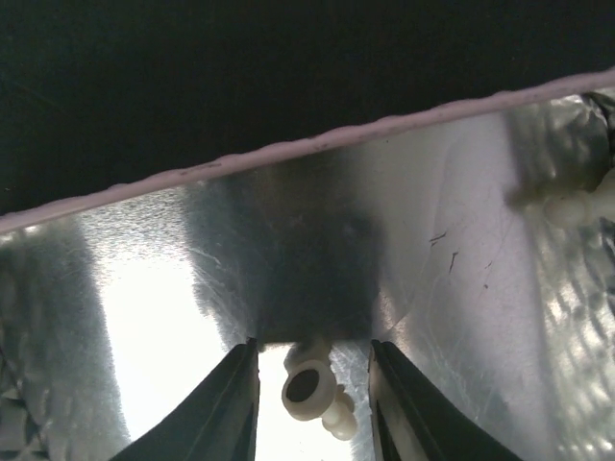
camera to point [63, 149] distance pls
96 mm
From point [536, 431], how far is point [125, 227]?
135 mm
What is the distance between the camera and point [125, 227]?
97 mm
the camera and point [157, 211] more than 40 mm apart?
yes
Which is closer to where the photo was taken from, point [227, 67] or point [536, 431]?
point [227, 67]
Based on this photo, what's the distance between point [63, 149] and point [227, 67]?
47 mm
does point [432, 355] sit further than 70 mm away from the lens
yes
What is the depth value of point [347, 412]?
105 mm
